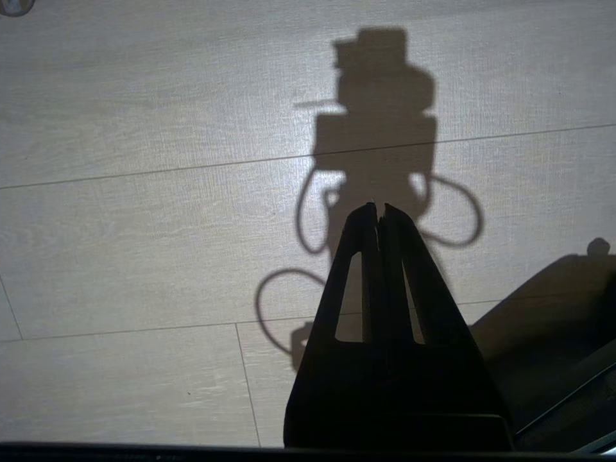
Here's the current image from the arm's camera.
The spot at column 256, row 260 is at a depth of 50.9 centimetres.
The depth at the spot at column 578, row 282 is 47.5 centimetres.
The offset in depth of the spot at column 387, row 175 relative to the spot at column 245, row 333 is -7.2 centimetres.
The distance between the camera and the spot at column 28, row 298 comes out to 56.2 centimetres.
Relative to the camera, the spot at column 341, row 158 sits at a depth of 46.7 centimetres.
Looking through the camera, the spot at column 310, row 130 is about 46.3 centimetres away.
